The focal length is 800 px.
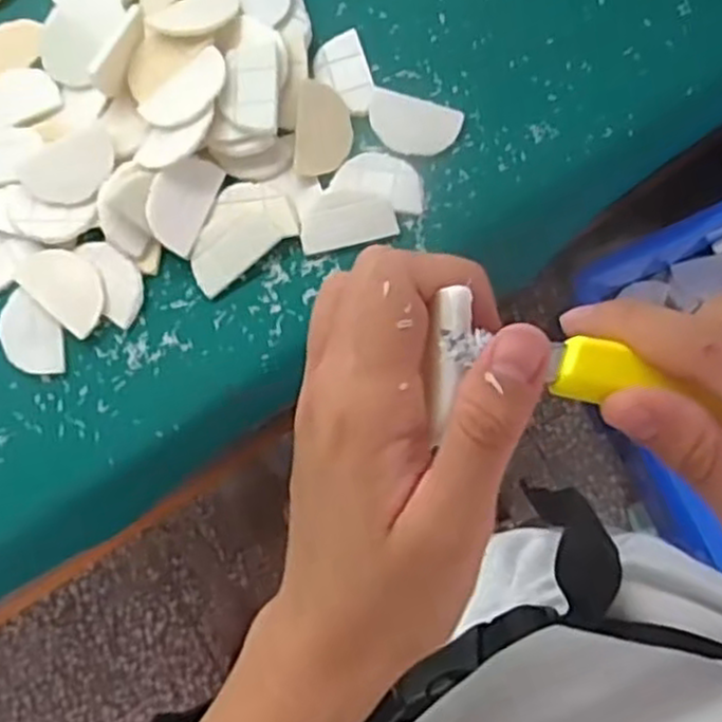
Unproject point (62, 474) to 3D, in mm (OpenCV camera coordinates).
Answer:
(-199, 74, 552)

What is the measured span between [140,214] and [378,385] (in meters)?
0.396

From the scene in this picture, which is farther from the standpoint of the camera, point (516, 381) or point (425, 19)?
point (425, 19)

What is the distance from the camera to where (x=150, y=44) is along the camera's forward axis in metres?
0.560

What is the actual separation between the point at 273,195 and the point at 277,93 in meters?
0.070

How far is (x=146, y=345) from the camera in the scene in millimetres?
566

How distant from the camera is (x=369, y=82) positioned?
0.575 metres

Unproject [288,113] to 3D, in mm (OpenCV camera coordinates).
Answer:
(-51, -177, 559)

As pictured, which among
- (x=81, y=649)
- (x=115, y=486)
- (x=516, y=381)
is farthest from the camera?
(x=81, y=649)

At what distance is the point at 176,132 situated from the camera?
1.782 feet

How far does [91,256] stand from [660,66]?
436 mm

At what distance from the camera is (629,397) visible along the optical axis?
202mm

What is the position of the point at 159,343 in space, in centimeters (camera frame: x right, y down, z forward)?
(-14.1, -1.4, 56.7)

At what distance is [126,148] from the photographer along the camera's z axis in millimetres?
551

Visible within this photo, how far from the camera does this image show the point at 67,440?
1.834 feet

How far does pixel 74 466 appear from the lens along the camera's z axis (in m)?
0.553

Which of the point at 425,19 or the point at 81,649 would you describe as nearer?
the point at 425,19

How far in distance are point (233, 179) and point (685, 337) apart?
422mm

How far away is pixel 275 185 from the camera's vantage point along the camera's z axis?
569 mm

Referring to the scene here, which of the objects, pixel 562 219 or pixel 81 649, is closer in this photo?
pixel 562 219

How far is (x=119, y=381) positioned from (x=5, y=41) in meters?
0.272

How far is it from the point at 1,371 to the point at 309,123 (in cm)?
27.7

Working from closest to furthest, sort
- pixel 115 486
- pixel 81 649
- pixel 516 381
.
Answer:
1. pixel 516 381
2. pixel 115 486
3. pixel 81 649
